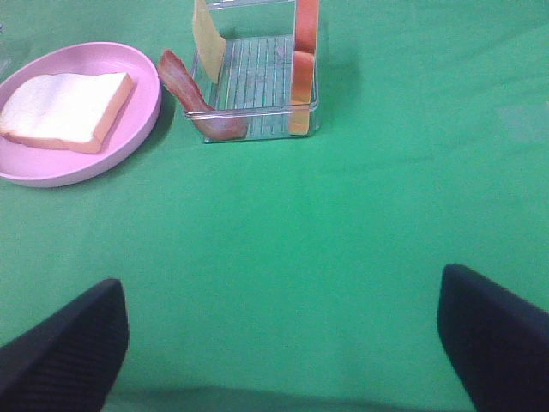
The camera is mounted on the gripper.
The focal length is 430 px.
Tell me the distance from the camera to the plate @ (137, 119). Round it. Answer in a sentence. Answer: Along the camera's viewing axis, the plate @ (137, 119) is 18 inches out.
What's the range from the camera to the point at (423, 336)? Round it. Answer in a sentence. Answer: The distance from the camera to the point at (423, 336) comes out to 12 inches.
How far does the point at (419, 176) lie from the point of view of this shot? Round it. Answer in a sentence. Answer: The point at (419, 176) has a depth from the camera of 15 inches.
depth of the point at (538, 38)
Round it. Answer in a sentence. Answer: Relative to the camera, the point at (538, 38) sits at a depth of 18 inches.
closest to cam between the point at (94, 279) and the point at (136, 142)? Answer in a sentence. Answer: Of the point at (136, 142) and the point at (94, 279), the one nearer the lens is the point at (94, 279).
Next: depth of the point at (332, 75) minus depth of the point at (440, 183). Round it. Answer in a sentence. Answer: Taking the point at (440, 183) as the reference, the point at (332, 75) is farther away by 4 inches.
